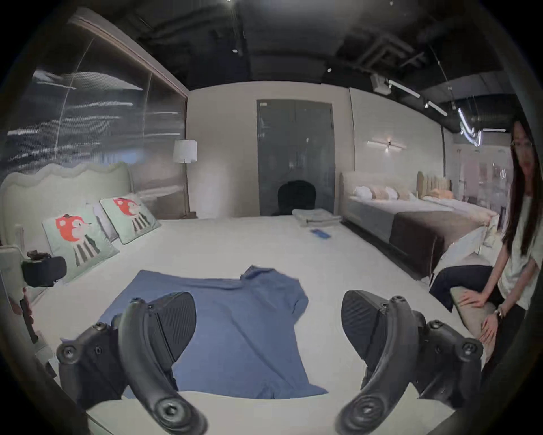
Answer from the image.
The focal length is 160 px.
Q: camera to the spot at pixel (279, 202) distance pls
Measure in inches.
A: 79.8 inches
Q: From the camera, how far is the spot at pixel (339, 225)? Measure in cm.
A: 104.2 centimeters
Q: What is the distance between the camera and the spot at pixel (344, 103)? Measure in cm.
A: 246.1 centimeters
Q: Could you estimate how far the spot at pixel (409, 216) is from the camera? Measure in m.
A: 1.255 meters
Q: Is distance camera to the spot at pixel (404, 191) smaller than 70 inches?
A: nope
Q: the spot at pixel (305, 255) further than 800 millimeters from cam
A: nope
